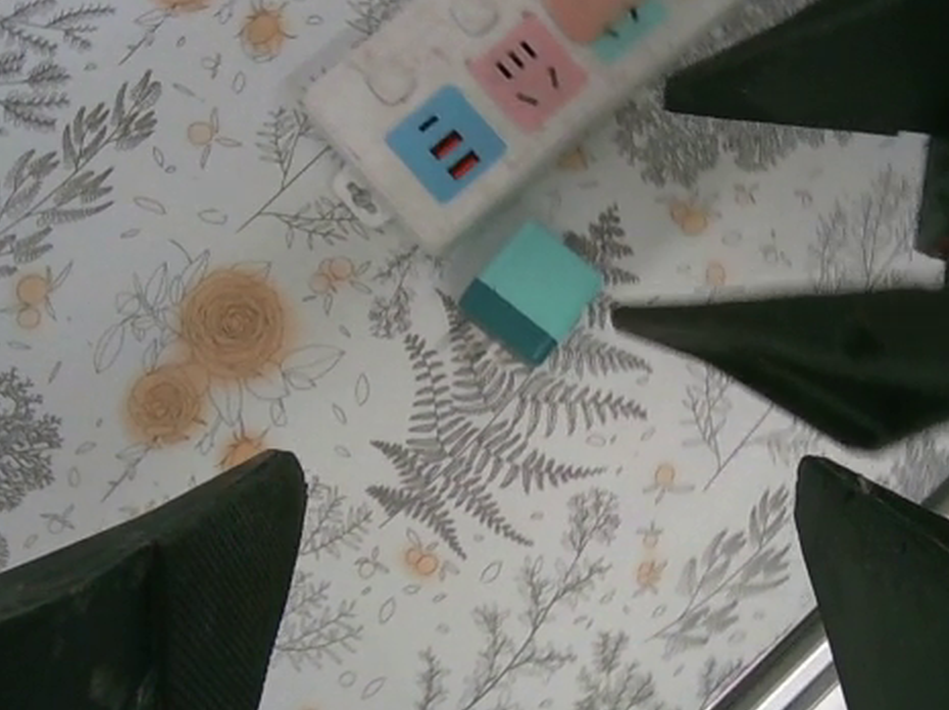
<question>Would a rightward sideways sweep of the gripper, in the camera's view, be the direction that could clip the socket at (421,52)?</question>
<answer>No.</answer>
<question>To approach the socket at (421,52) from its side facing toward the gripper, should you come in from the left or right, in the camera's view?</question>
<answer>Right.</answer>
